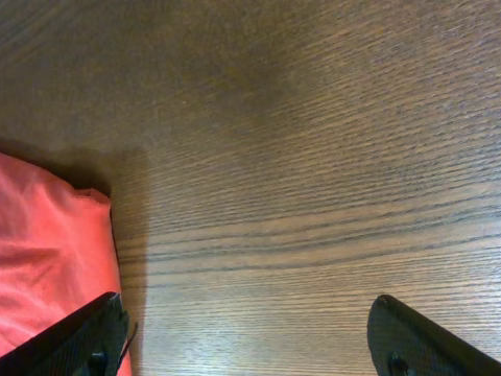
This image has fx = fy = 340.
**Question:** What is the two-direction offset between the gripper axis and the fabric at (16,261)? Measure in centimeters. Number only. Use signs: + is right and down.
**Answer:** [-16.8, 7.9]

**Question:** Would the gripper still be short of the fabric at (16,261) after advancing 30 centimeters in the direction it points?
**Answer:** no

